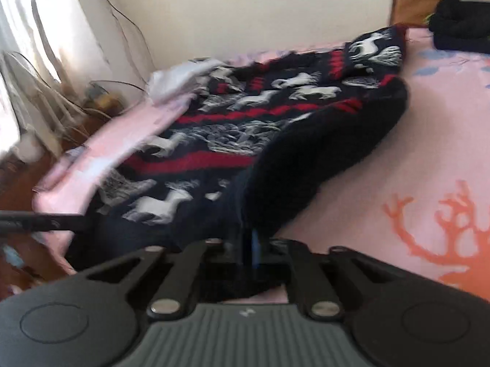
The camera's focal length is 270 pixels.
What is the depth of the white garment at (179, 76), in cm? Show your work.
Real span ≈ 18.7 cm
Endpoints: (147, 93), (215, 59)
Apparent span = √((215 − 147)² + (93 − 59)²) = 76 px
Depth = focal length × real span ÷ apparent span = 270 × 18.7 ÷ 76 = 66.4 cm
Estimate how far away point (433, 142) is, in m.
0.16
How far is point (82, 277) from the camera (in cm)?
6.1
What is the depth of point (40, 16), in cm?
85.7
